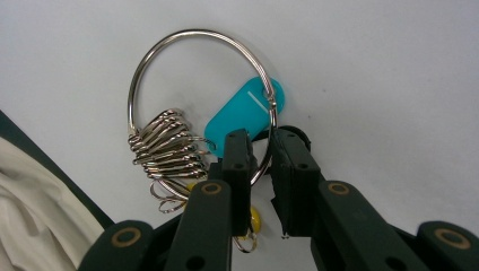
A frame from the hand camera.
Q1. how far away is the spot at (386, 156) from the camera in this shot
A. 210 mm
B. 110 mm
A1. B.

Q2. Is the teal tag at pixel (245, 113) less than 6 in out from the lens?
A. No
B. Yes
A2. B.

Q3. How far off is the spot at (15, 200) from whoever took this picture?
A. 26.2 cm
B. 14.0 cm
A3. A.

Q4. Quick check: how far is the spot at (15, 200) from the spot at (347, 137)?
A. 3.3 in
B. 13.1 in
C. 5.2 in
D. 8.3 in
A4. B.

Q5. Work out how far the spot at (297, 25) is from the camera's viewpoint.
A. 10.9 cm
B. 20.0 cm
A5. A.

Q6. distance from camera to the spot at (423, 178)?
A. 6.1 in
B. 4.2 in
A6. B.

